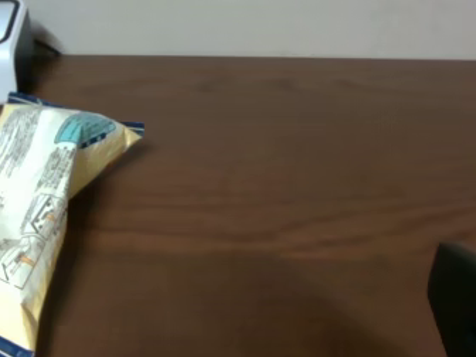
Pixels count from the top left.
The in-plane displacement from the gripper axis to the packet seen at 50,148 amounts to 98 millimeters left and 79 millimeters down.
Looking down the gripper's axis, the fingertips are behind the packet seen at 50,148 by 219 millimeters.
